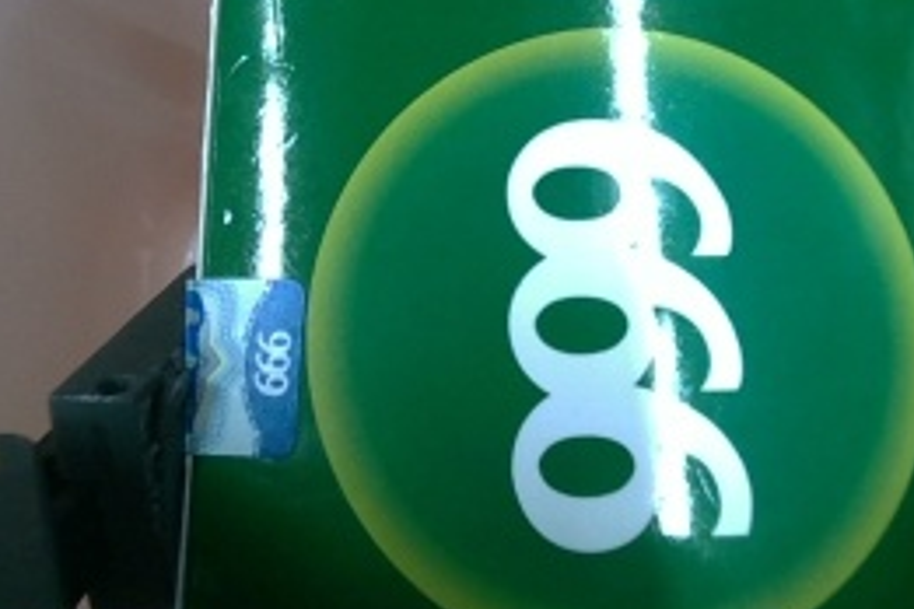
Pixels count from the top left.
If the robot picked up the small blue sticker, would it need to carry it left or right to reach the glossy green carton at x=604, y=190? right
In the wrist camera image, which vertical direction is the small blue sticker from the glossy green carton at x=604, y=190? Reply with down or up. down
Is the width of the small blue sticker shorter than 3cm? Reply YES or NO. YES
